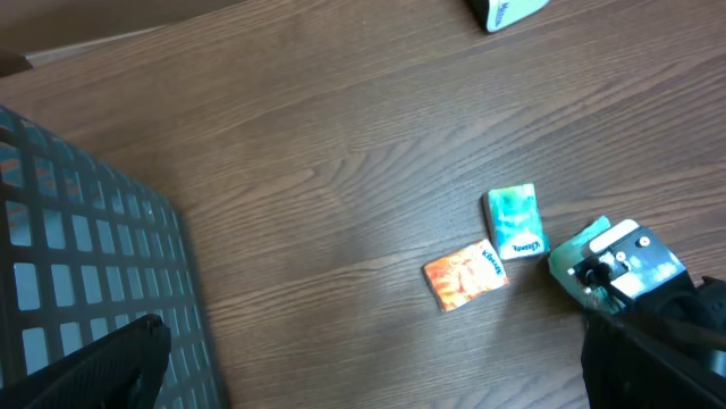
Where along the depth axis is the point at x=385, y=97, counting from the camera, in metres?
0.449
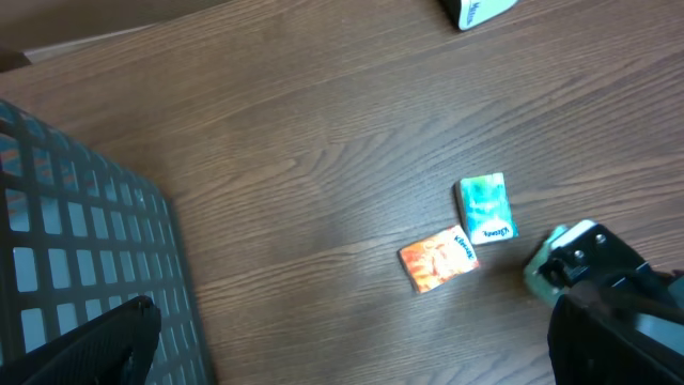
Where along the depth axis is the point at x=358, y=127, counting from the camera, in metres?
0.441
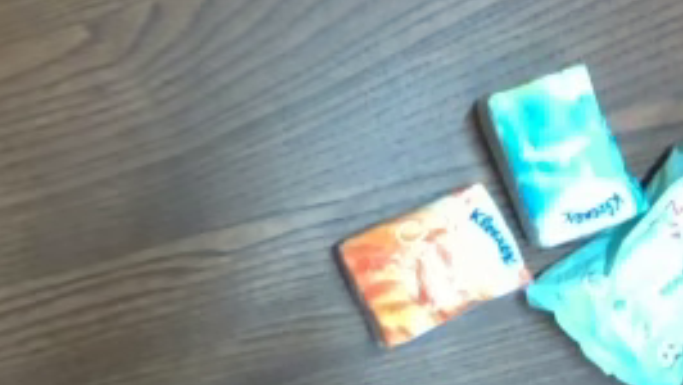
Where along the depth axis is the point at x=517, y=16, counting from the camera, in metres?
0.435
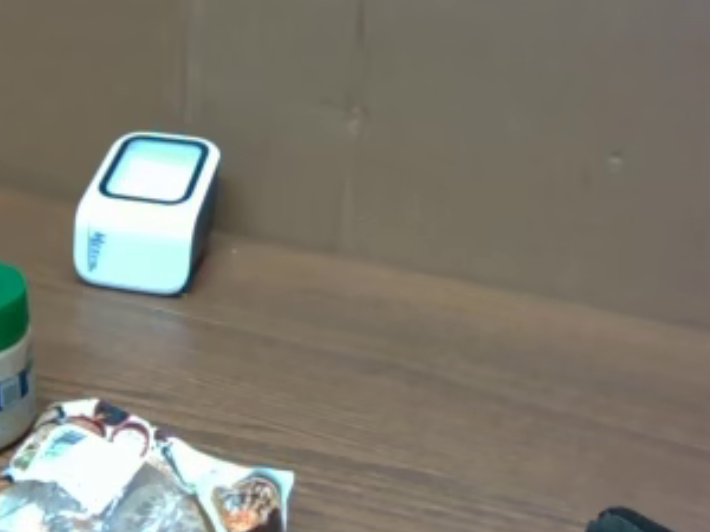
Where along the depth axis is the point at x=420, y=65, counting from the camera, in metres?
0.588
